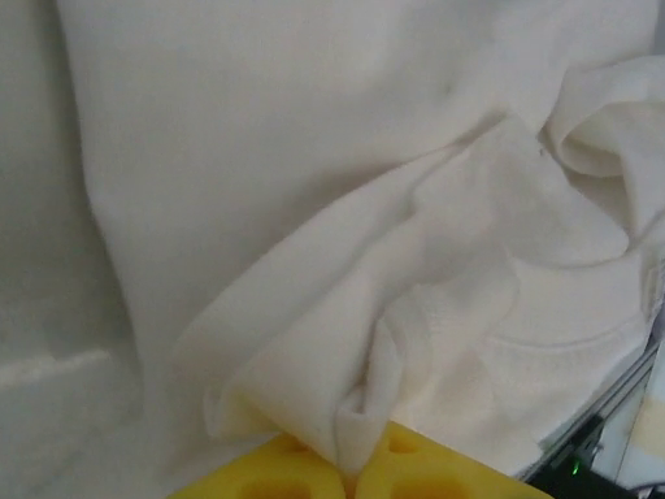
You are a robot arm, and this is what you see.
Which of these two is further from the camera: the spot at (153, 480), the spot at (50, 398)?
spot at (153, 480)
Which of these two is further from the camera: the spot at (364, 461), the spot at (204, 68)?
spot at (204, 68)
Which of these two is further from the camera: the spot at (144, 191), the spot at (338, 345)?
spot at (144, 191)
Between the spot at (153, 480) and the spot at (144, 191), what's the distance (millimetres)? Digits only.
84
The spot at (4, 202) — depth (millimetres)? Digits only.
101
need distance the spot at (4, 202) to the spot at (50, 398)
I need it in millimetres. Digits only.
47
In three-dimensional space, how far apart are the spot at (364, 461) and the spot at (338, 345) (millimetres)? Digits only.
19
